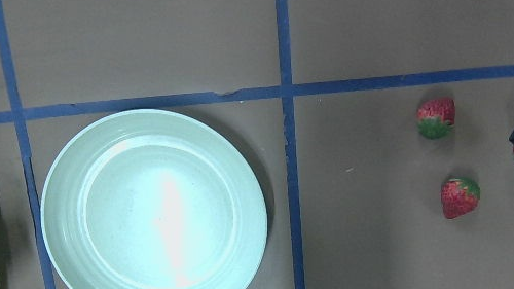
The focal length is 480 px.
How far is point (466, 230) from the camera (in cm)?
44.3
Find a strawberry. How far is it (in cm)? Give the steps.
Pixel: (435, 112)
Opposite edges: (436, 99), (436, 138)
Span in the image = 138 - 99 = 39 px
Physical span: about 3.2 cm
Depth = focal length * physical span / span in the image = 480 * 3.2 / 39 = 39.4 cm
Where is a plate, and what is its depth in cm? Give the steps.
Pixel: (153, 214)
Opposite edges: (41, 220), (266, 220)
Span in the image = 266 - 41 = 225 px
Physical span: about 19.7 cm
Depth = focal length * physical span / span in the image = 480 * 19.7 / 225 = 42.0 cm
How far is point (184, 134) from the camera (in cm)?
41.1
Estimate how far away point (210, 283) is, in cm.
44.6
